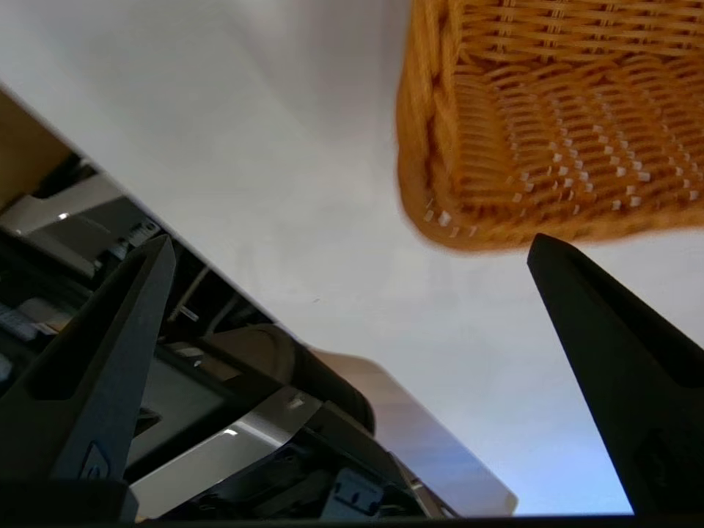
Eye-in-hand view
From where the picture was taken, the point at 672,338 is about 88 mm away.
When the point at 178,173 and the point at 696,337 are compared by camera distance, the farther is the point at 696,337.
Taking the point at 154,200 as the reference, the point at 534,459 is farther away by 255 mm.
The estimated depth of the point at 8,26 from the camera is 160 mm.
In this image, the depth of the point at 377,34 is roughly 195 mm.
